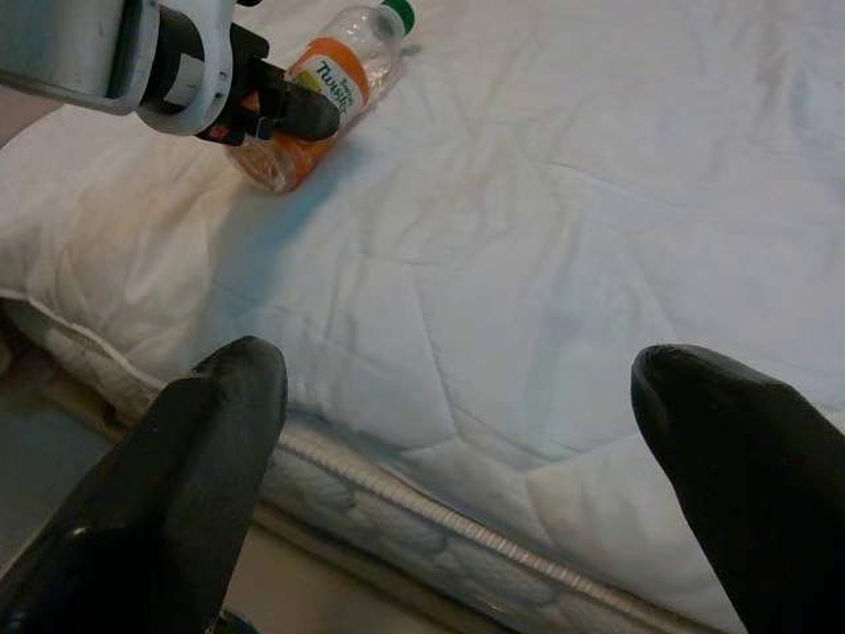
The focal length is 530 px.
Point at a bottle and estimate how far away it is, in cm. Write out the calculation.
Pixel: (347, 65)
Endpoints: (297, 61), (356, 115)
Apparent span = sqrt((356 - 297)^2 + (115 - 61)^2) = 80 px
True span ≈ 5.2 cm
Depth = focal length * true span / apparent span = 530 * 5.2 / 80 = 34.5 cm
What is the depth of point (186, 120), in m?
0.260
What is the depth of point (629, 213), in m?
0.287
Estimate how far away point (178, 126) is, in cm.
26.2
